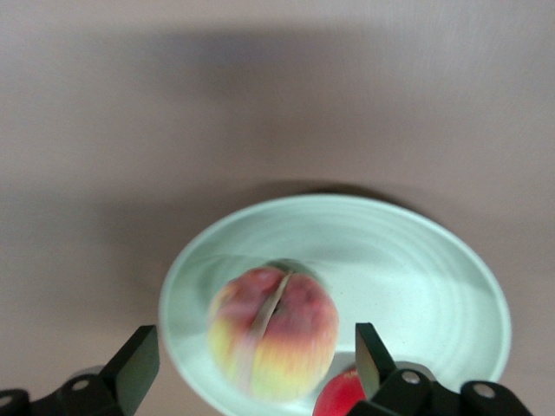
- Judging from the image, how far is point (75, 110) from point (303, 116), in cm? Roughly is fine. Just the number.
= 14
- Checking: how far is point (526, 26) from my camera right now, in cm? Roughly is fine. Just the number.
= 16
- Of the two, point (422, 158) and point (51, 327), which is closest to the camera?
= point (422, 158)
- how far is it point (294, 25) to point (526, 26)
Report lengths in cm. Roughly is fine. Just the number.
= 11
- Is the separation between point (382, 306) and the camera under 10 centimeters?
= Nope
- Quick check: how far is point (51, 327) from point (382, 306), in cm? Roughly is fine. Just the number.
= 28
